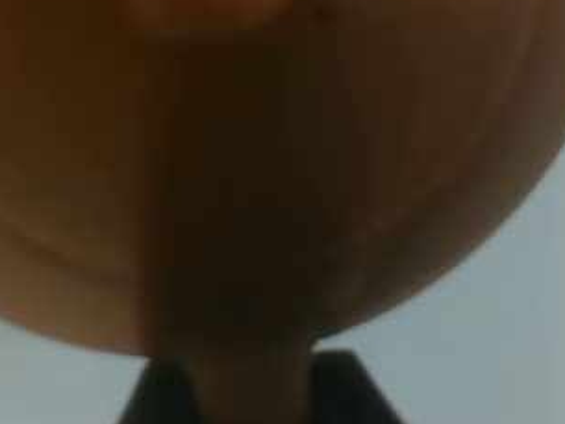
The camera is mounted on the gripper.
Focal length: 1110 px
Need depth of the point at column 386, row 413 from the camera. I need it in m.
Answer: Maybe 0.102 m.
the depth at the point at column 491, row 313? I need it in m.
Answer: About 0.504 m.
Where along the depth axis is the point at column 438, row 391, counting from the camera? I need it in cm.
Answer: 51.9 cm from the camera.
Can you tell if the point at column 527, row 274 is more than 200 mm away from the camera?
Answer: yes
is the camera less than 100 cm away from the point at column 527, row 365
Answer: yes
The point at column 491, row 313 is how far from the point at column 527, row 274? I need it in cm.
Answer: Straight line: 2.4 cm.
